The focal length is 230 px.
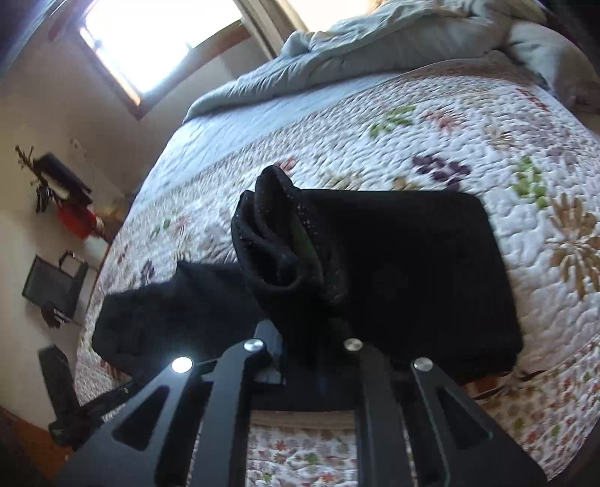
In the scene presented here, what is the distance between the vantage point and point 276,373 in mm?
70

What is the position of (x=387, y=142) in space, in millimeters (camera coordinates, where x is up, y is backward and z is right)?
(172, -335, 142)

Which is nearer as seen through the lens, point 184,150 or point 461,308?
point 461,308

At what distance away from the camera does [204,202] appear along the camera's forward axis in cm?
51.9

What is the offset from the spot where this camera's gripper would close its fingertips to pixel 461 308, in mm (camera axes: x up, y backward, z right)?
(-15, -22, 130)

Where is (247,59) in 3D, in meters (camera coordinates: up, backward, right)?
(1.499, -1.342, -0.436)

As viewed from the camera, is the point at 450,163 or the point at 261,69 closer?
the point at 450,163

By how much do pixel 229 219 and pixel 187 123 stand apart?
1.31 metres

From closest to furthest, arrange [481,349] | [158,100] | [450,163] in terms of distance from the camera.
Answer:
[481,349] → [450,163] → [158,100]

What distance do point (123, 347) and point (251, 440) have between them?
12.63 inches

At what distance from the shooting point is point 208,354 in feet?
0.85

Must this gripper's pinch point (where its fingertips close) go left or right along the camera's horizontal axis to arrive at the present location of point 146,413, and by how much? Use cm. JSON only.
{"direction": "left", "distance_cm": 4.5}

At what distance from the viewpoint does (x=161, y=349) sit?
293mm

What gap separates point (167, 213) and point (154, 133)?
185.1 cm

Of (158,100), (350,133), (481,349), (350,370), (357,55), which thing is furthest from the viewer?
(158,100)

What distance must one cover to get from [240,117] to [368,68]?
57.2 centimetres

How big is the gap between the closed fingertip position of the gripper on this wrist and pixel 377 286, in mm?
75

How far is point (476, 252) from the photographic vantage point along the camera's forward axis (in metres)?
0.17

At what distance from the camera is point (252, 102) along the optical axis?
0.89 metres

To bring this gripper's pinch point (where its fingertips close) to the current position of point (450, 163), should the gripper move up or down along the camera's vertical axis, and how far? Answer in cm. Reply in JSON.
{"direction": "up", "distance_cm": 15.1}

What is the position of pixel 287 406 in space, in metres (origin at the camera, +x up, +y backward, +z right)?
(-0.162, -0.191, -0.015)

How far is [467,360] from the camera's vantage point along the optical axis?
13.1cm

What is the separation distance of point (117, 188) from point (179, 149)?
194.6 cm

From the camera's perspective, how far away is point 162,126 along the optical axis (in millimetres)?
1697

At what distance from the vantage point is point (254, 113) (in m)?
0.81

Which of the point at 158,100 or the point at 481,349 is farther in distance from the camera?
the point at 158,100

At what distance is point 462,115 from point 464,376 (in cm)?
40.6
